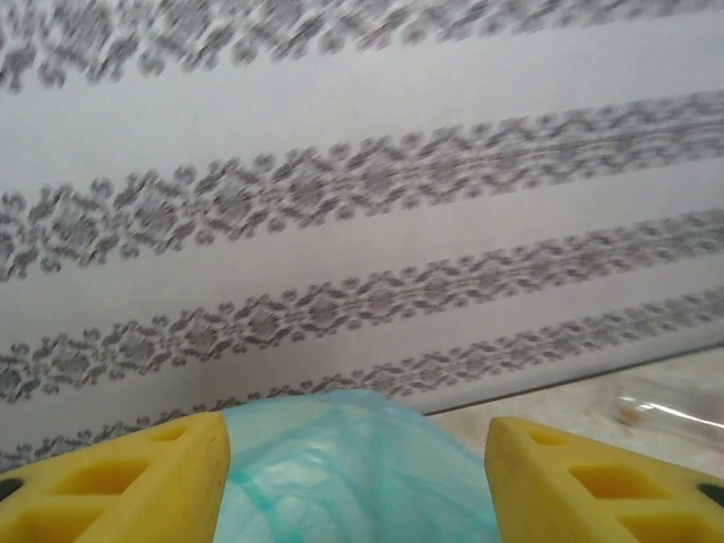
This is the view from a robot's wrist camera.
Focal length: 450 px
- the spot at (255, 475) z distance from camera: 10 inches
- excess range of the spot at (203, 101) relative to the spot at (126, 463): 9 inches
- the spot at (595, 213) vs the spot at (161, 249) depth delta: 4 inches
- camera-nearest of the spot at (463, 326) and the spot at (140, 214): the spot at (140, 214)
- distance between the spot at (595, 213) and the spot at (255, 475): 16 inches
